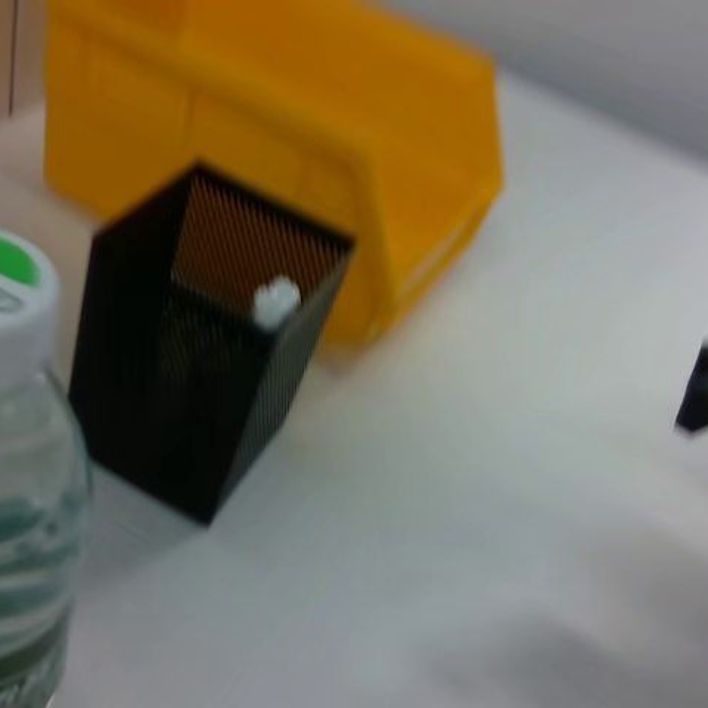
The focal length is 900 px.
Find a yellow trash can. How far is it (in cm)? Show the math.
Position in the image: (341, 109)
Edges: (46, 172), (502, 172)
Apparent span = 502 - 46 = 456 px
Physical span ~ 24.1 cm
Distance = focal length * physical span / apparent span = 900 * 24.1 / 456 = 47.6 cm
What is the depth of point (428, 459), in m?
0.405
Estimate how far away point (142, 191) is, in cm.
45.0
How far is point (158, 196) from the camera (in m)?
0.325
